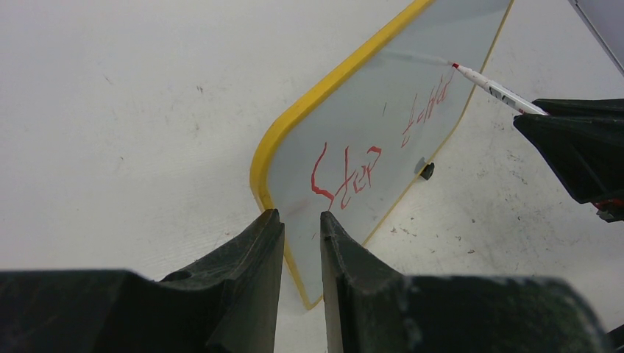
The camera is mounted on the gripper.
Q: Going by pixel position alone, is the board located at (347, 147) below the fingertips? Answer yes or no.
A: no
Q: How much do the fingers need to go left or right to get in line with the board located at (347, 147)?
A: right 2.6 centimeters
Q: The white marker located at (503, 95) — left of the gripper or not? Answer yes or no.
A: no
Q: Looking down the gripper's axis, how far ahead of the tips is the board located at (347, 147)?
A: around 5.0 centimeters
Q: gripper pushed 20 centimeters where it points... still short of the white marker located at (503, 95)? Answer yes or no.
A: no
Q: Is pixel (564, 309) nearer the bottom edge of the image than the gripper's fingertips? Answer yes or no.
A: yes
